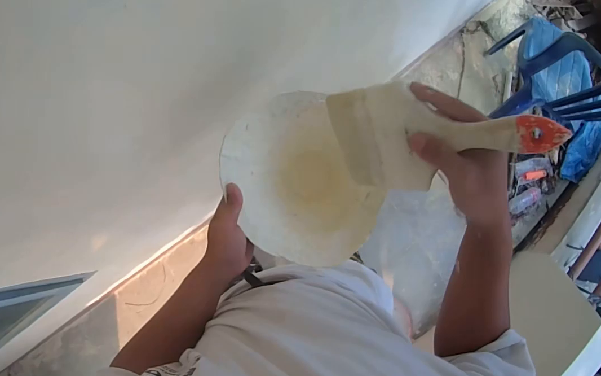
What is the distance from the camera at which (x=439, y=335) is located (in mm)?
364

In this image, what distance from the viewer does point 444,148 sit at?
0.865 feet

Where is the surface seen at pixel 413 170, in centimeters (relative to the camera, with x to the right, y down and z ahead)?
(10.1, -1.5, 29.7)

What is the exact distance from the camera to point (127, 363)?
1.081ft

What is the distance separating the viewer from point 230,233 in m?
0.397

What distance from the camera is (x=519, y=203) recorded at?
1.253m

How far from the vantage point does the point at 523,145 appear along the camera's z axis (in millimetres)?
220

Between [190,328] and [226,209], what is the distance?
14.7 cm

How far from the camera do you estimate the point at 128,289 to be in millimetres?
1362

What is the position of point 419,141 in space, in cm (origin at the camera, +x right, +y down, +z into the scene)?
(9.8, -3.7, 27.1)

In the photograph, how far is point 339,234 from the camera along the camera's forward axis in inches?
17.65

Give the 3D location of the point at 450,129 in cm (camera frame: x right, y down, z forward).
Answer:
(12.1, -4.5, 25.6)

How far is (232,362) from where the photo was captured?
0.848 feet
